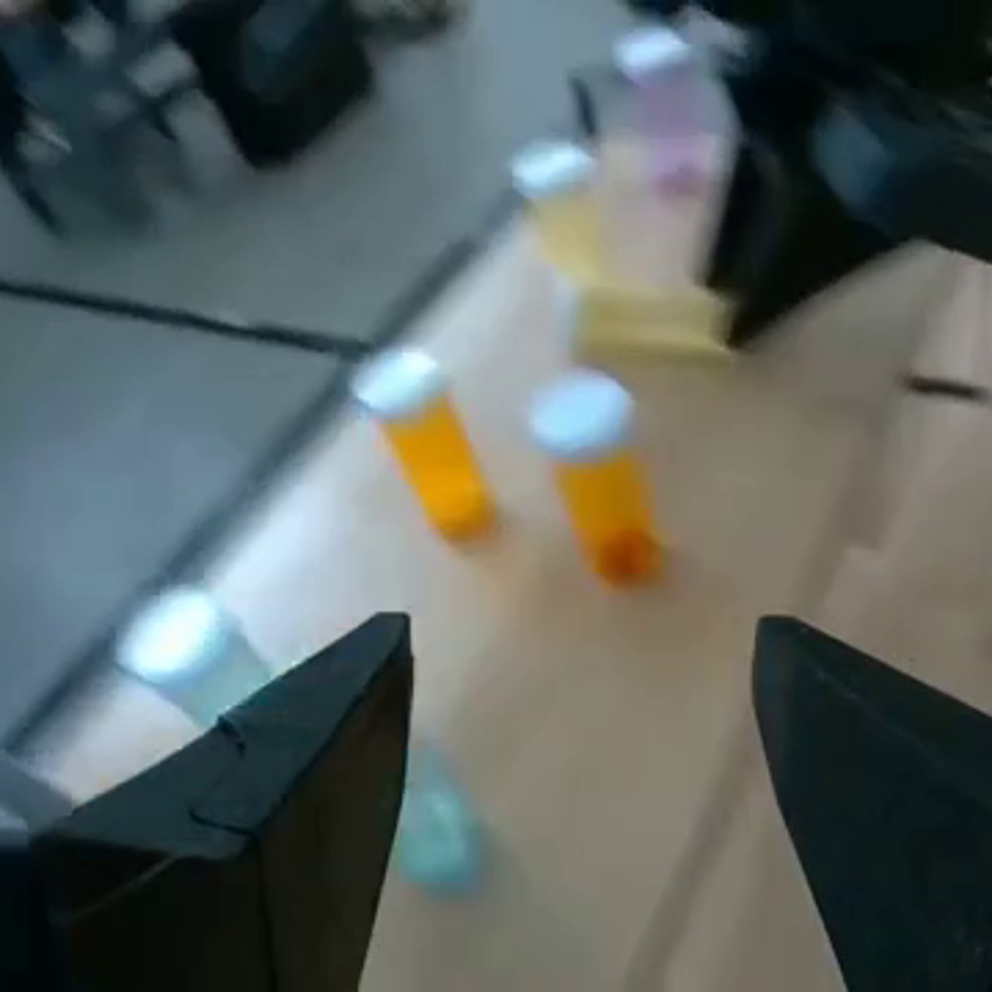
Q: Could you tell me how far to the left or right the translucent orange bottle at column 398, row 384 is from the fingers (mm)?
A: left by 46 mm
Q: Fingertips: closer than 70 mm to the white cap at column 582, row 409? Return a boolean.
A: false
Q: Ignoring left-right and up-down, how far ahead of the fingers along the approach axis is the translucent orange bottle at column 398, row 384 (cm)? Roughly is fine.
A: 16 cm
